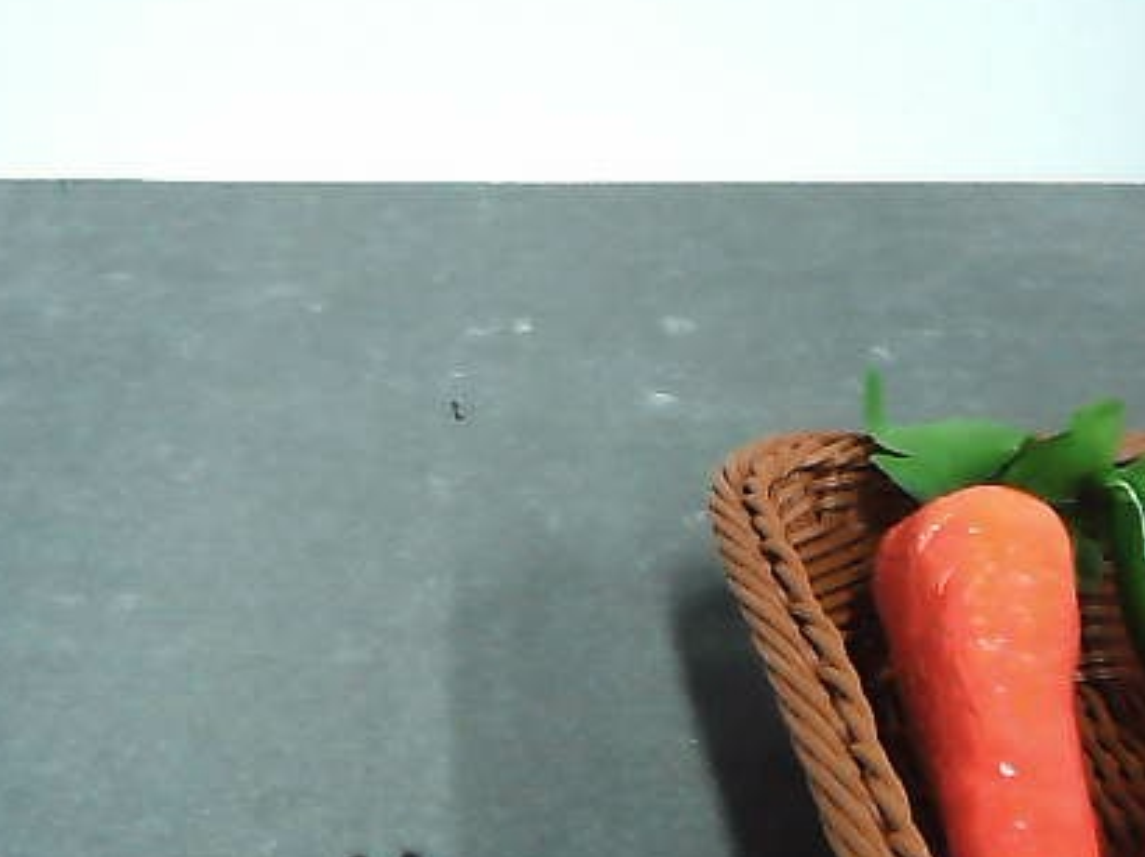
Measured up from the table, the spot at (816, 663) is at 6 centimeters.
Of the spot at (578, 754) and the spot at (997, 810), the spot at (578, 754) is lower.
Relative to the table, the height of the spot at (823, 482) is 6 centimeters.
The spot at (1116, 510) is 6 centimeters above the table.
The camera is 21 centimeters above the table.
